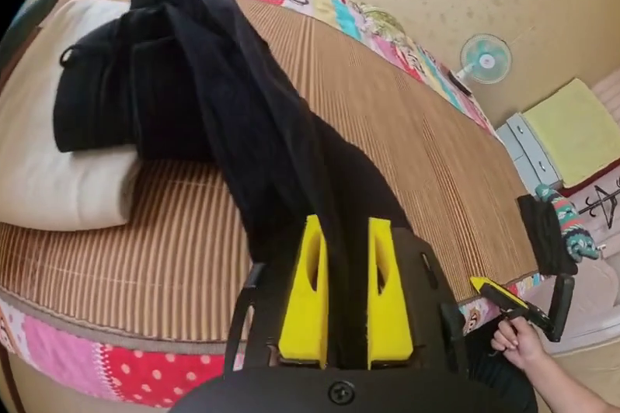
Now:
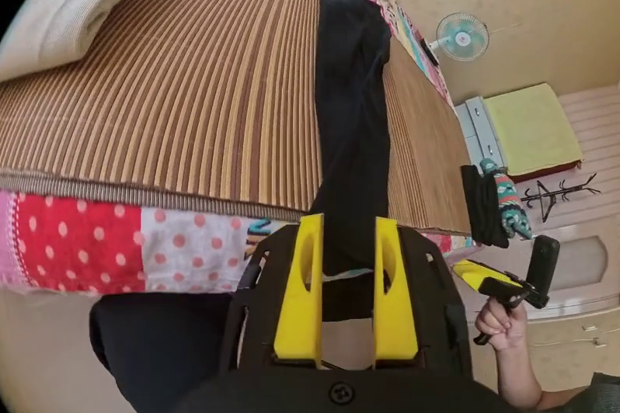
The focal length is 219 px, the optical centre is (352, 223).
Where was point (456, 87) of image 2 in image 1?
[493, 110]
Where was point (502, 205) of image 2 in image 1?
[565, 232]
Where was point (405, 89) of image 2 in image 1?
[446, 139]
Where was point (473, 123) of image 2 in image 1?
[519, 142]
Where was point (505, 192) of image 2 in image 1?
[566, 217]
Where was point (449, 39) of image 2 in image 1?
[474, 64]
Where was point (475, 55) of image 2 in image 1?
[504, 73]
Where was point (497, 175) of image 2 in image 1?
[555, 200]
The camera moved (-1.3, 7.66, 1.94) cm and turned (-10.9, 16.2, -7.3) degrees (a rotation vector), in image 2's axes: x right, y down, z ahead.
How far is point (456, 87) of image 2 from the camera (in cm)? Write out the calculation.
Same point in image 1: (493, 110)
Lens distortion: too large to triangulate
Depth ≈ 199.8 cm
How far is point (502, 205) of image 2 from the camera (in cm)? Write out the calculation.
Same point in image 1: (565, 232)
Lens distortion: too large to triangulate
Depth ≈ 89.5 cm
